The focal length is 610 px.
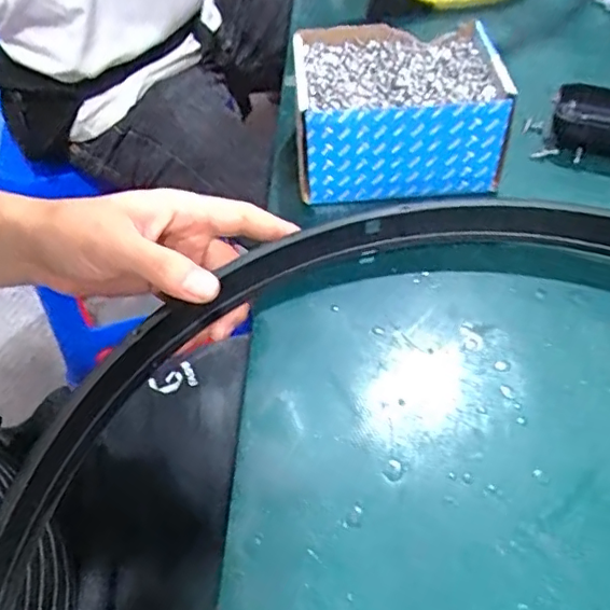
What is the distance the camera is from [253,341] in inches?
13.47

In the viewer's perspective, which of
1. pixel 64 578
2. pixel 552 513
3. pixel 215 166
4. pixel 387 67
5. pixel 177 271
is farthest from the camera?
pixel 215 166

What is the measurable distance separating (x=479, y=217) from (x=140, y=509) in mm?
297

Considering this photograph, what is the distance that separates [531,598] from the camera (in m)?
0.25

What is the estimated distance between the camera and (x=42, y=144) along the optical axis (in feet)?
2.65

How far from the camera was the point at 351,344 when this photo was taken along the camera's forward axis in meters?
0.34

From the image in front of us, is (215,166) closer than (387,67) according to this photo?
No

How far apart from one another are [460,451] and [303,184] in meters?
0.20

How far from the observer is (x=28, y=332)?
1288 millimetres

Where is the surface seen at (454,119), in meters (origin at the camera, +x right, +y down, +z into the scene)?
(0.088, -0.110, 0.358)

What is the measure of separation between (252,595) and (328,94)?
0.945 feet

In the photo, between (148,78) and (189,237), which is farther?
(148,78)

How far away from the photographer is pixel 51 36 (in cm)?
66.1

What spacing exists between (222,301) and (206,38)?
0.57 meters

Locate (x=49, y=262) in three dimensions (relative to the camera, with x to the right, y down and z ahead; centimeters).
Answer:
(-14.5, -2.4, 34.3)

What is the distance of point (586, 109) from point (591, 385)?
0.733 feet

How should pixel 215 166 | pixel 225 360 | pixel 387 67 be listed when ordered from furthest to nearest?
pixel 215 166 > pixel 225 360 > pixel 387 67

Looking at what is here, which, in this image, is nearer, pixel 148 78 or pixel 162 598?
pixel 162 598

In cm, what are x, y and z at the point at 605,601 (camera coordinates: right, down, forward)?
(12.2, 12.1, 24.6)

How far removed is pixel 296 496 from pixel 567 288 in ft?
0.65

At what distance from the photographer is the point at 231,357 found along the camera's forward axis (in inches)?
20.79

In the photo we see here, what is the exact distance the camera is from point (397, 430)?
302 mm

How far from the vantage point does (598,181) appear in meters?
0.41
